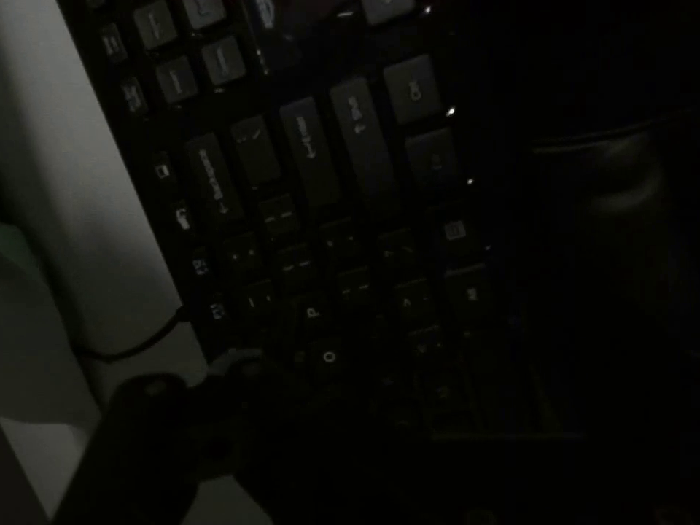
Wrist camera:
Judging by eye, point (284,271) is 0.20m from the camera.
Judging by eye, point (281,121) is 0.18m from the camera.
Judging by eye, point (216,86) is 0.18m from the camera.
Judging by eye, point (15,352) is 0.37m from the camera.
Judging by eye, point (63,302) is 0.37m from the camera.
Judging by eye, point (329,268) is 0.19m from the camera.
From the lens, point (311,149) is about 0.18m away.
